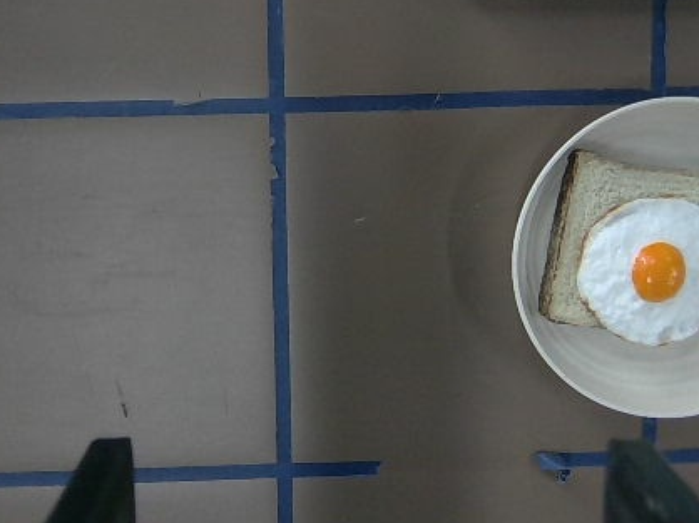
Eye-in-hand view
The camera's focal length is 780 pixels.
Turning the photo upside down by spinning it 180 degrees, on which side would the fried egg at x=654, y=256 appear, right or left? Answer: left
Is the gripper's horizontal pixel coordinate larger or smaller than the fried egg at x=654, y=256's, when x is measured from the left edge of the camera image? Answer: smaller
